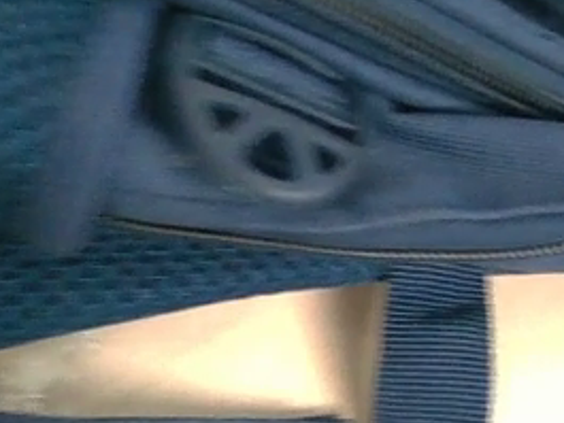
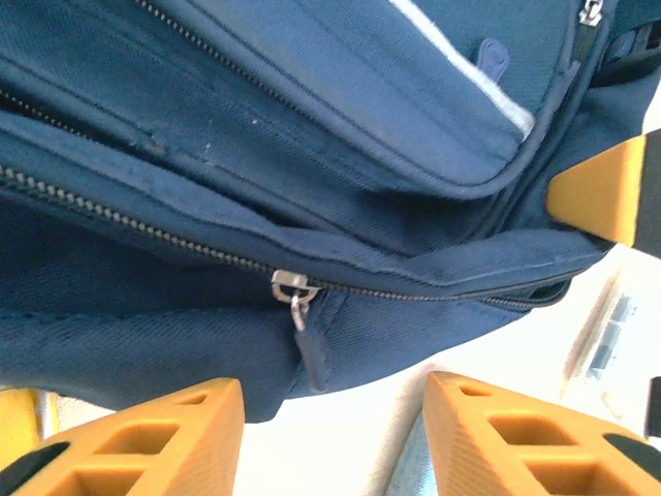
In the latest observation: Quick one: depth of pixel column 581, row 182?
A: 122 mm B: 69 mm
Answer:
A: 122 mm
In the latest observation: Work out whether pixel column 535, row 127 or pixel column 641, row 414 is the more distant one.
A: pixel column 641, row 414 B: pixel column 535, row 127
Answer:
A: pixel column 641, row 414
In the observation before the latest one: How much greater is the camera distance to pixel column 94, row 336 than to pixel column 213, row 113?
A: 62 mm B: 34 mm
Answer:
B: 34 mm
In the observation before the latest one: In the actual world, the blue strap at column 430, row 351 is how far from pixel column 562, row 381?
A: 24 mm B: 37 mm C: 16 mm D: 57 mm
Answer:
D: 57 mm
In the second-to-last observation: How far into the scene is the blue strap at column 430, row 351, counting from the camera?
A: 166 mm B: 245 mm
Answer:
A: 166 mm
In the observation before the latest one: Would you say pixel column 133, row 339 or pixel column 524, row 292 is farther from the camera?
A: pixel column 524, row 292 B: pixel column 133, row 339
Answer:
A: pixel column 524, row 292
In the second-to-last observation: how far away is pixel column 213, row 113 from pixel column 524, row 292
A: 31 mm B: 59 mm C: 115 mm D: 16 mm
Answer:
C: 115 mm
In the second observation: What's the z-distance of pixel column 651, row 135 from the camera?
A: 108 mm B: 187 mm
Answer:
A: 108 mm
